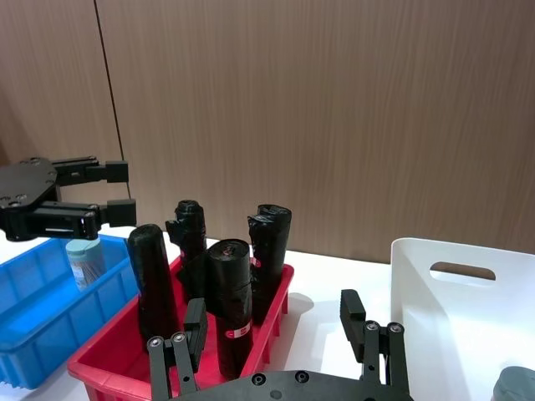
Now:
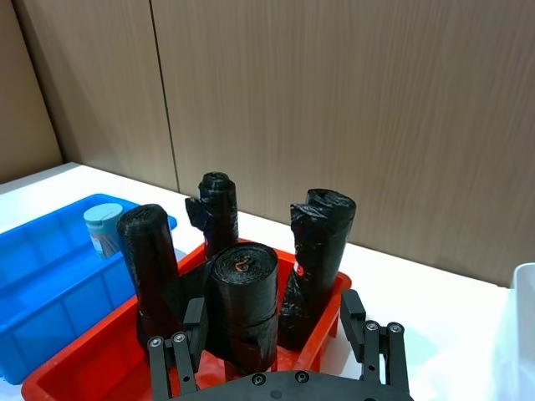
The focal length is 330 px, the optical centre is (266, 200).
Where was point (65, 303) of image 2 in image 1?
[70, 315]
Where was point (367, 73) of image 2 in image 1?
[287, 121]
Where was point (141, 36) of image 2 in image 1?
[97, 93]
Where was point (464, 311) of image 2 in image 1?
[372, 284]
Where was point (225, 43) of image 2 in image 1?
[175, 100]
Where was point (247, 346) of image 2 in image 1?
[234, 304]
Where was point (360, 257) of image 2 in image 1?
[297, 258]
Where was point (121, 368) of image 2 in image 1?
[126, 359]
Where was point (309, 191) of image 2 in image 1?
[259, 206]
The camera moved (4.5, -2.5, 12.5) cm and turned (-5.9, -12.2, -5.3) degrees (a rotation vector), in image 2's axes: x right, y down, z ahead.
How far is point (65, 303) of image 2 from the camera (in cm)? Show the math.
Same point in image 1: (70, 315)
Lens distortion: small
Corrected for the turn = (70, 315) rotated by (5.9, 12.2, 5.3) degrees = (152, 256)
Disparity in x = 152 - 65 = 87 px
Pixels from centre = 152 - 266 = -114 px
Depth = (focal length × move right - pixels from centre × move ahead) / disparity = (330 × 4.5 - (-114) × 12.5) / 87 = (1485 - (-1425)) / 87 = 2910 / 87 = 33.4 cm
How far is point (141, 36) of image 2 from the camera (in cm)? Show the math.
Same point in image 1: (97, 93)
Lens distortion: small
Corrected for the turn = (97, 93) rotated by (5.9, 12.2, 5.3) degrees = (185, 52)
Disparity in x = 185 - 141 = 44 px
Pixels from centre = 185 - 266 = -81 px
Depth = (focal length × move right - pixels from centre × move ahead) / disparity = (330 × 4.5 - (-81) × 12.5) / 44 = (1485 - (-1012.5)) / 44 = 2497.5 / 44 = 56.8 cm
